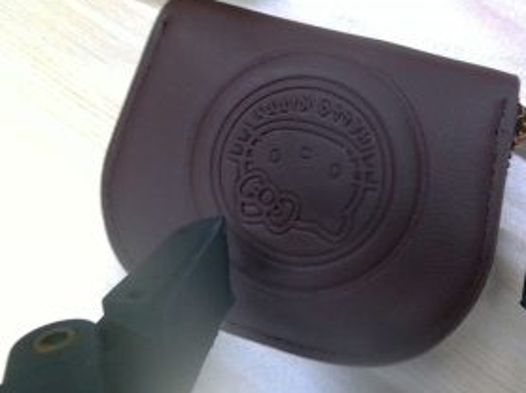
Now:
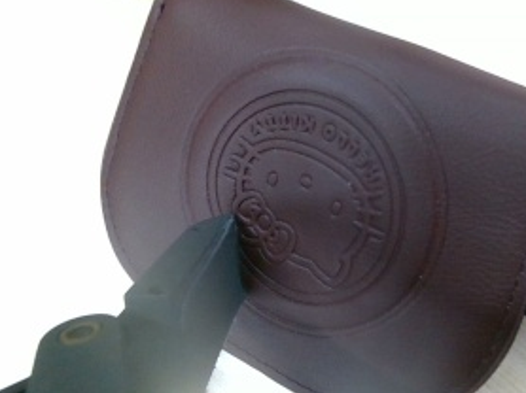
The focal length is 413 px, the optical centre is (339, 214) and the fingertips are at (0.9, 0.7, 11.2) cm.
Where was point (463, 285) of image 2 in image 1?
[445, 221]
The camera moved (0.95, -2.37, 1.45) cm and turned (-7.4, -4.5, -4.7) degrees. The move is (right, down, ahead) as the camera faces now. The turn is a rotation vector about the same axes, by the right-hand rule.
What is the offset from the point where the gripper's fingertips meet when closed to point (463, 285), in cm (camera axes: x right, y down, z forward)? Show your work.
Match in image 1: (445, 221)
Lens distortion: small
Without the rotation = (445, 221) rotated by (7.4, 4.5, 4.7) degrees = (482, 177)
Disparity in y = 177 − 285 = -108 px
Pixels from centre = 177 − 214 = -37 px
Depth = (focal length × move down − pixels from centre × move ahead) ÷ disparity = (413 × (-2.37) − (-37) × 1.45) ÷ (-108) = (-978.81 − (-53.65)) ÷ (-108) = -925.16 ÷ (-108) = 8.6 cm
Right of the camera = (x − centre x) × depth ÷ focal length = (463 − 339) × 8.6 ÷ 413 = 2.6 cm
Down from the camera = (y − centre y) × depth ÷ focal length = (285 − 214) × 8.6 ÷ 413 = 1.5 cm
Offset = (right, down, depth) − fingertips = (2.6, 1.5, 8.6) − (0.9, 0.7, 11.2) = (1.7, 0.8, -2.6) cm
Between the fingers? maybe
